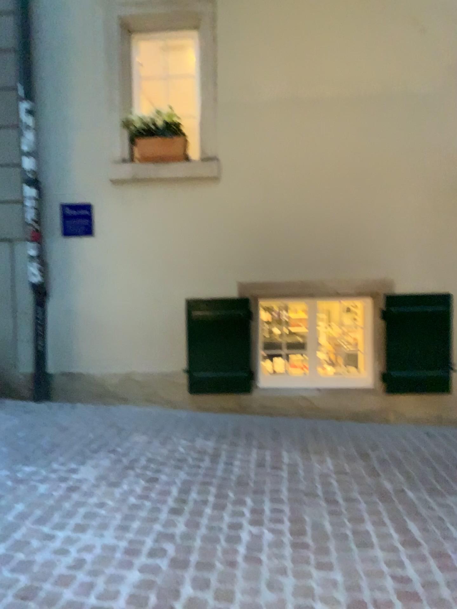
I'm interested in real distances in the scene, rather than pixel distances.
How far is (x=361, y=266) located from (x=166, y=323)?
1732 mm

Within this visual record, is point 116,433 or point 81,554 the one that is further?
point 116,433

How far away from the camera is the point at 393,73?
4.09m

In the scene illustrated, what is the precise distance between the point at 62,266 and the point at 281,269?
189 cm

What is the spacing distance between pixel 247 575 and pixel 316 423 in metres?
2.04

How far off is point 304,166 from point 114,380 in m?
2.45

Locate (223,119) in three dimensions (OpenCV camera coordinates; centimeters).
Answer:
(-3, -149, 422)

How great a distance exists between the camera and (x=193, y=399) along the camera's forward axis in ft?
14.1

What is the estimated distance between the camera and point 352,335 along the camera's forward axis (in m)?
4.43

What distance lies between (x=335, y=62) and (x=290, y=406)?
113 inches

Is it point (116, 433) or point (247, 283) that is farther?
point (247, 283)

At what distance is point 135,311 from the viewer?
4.40m

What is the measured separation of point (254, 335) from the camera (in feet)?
14.9

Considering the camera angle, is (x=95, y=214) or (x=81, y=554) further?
(x=95, y=214)

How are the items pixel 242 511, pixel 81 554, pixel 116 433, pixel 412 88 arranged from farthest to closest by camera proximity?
pixel 412 88
pixel 116 433
pixel 242 511
pixel 81 554

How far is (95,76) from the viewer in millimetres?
4270

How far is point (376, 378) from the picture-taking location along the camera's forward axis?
427cm

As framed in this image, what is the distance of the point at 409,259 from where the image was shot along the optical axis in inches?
167

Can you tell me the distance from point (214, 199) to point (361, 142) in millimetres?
1299

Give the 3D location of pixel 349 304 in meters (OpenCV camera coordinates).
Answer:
(1.06, 0.06, 4.38)

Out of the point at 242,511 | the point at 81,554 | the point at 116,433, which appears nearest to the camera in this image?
the point at 81,554

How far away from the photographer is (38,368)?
14.4 ft

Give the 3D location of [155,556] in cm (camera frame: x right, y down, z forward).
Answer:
(-32, 113, 222)
